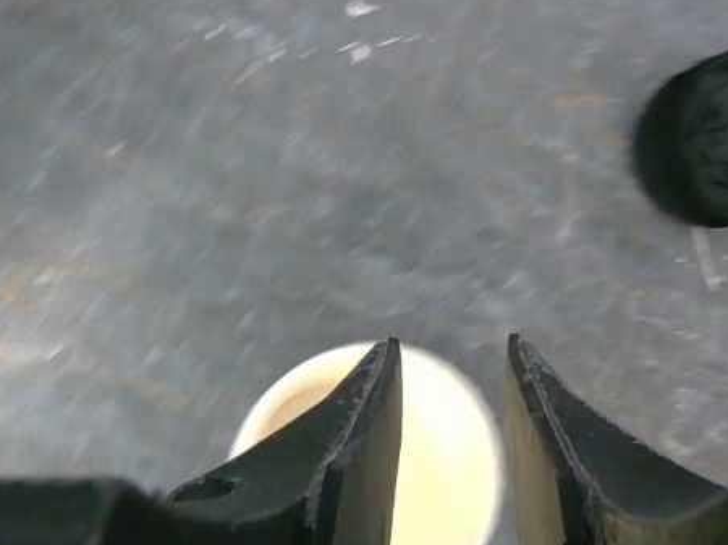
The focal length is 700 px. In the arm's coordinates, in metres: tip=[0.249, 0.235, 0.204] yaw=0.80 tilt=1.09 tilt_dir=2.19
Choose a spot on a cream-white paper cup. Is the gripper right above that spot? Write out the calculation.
Cream-white paper cup: at (447, 500)
Going straight down, the gripper lands at: (327, 380)
Offset right in the image ≈ 0.026 m
Offset up in the image ≈ -0.042 m
Image right, in the arm's axes = (cos(yaw), sin(yaw)) = (cos(0.80), sin(0.80)) = (0.697, 0.717)
Image up, in the arm's axes = (-sin(yaw), cos(yaw)) = (-0.717, 0.697)
Move = offset right * image right + offset up * image up = 0.026 * (0.697, 0.717) + (-0.042) * (-0.717, 0.697) = (0.048, -0.011) m
New position = tip + move = (0.249, 0.235) + (0.048, -0.011) = (0.297, 0.224) m
Distance to move = sqrt(0.048^2 + (-0.011)^2) = 0.049 m
Lined up (within 0.02 m)? 0.049 >= 0.02, so no
